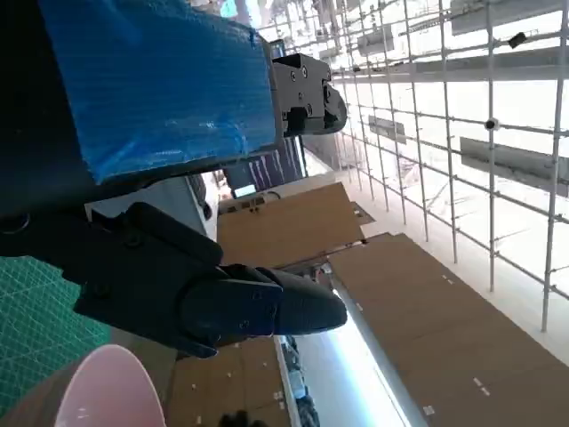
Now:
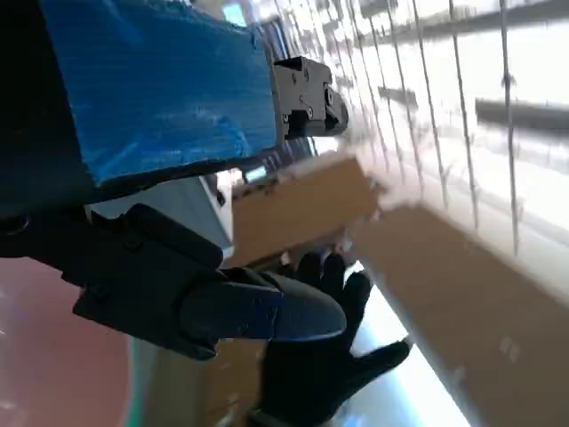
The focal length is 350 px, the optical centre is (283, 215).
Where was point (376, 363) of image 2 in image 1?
moved
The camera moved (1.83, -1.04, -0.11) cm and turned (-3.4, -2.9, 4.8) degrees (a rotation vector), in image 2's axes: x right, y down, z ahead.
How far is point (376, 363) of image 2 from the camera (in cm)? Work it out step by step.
Same point in image 1: it moved, so can't triangulate
Depth ≈ 32.7 cm
